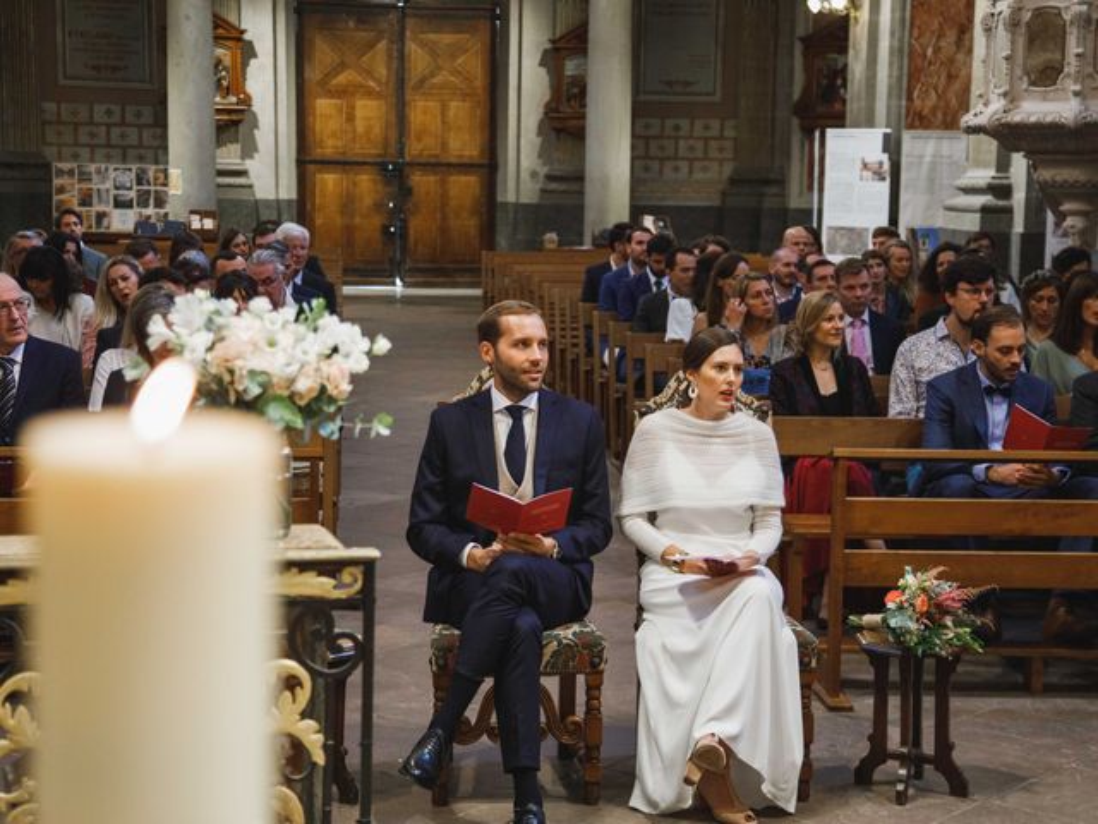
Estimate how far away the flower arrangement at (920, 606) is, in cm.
457.0
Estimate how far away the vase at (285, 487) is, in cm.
355.6
